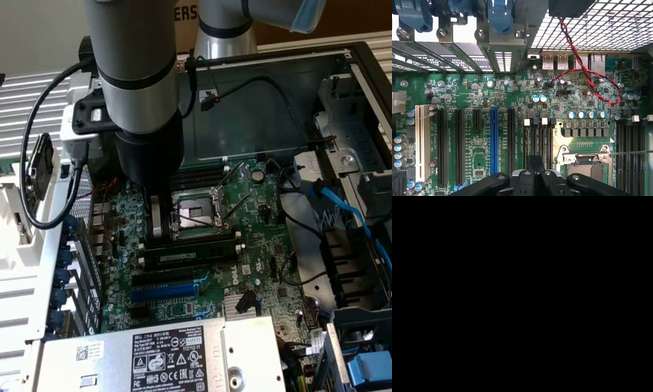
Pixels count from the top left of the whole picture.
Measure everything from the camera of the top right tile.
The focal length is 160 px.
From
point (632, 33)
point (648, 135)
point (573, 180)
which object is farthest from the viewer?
point (648, 135)

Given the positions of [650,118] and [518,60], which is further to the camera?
[650,118]

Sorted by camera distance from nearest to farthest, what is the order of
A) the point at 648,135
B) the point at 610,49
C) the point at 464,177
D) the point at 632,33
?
the point at 632,33
the point at 610,49
the point at 464,177
the point at 648,135

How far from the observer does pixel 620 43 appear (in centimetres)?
15.1

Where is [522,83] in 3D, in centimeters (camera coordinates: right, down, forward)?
(0.1, -2.0, 20.4)

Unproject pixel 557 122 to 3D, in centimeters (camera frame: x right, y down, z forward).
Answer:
(4.6, 3.0, 20.8)

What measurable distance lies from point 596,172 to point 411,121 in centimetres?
24.1

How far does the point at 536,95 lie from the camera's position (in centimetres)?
19.7

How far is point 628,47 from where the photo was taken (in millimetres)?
164

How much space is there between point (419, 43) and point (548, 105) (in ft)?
0.50

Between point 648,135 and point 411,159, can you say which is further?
point 648,135

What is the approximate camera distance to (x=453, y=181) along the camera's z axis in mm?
198

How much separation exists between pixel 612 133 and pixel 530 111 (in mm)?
116

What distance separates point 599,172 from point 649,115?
97 mm

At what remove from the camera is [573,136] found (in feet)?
0.67

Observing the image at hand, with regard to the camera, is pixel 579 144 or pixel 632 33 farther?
pixel 579 144

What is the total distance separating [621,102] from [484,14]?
20.7 centimetres

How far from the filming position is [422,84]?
7.58 inches

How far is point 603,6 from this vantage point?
9.0 cm

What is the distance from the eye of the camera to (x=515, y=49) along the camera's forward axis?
0.325ft

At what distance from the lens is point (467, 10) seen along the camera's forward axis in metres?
0.08

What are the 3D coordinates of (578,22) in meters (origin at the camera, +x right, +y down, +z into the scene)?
(0.039, -0.053, 0.109)

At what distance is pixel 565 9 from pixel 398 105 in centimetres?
19.6
